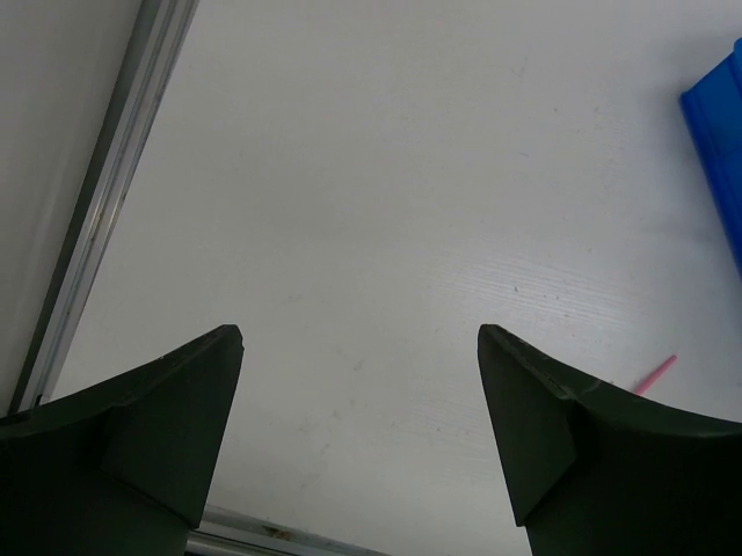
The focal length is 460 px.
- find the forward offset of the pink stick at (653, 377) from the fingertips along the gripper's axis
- 128mm
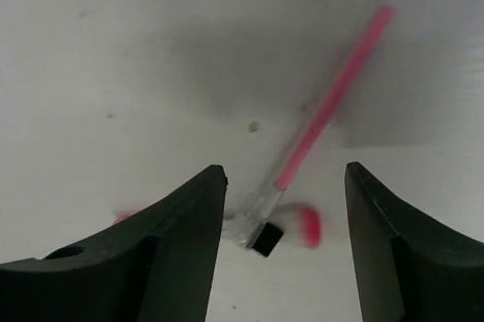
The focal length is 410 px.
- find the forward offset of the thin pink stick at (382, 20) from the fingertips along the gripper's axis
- 23mm
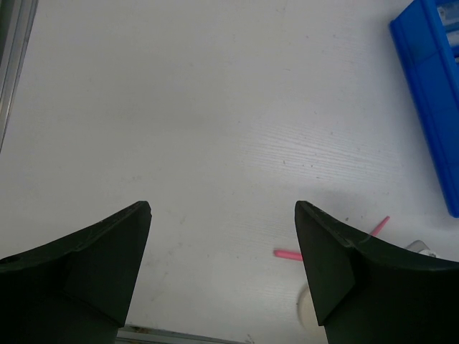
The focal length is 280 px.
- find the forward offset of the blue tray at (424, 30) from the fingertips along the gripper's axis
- 327mm
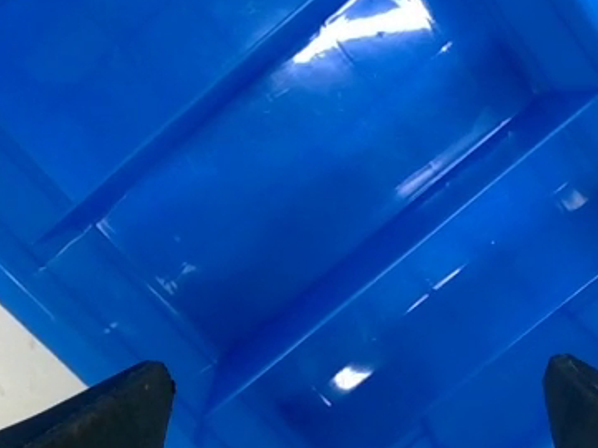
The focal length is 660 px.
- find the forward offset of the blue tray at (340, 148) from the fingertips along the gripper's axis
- 135mm
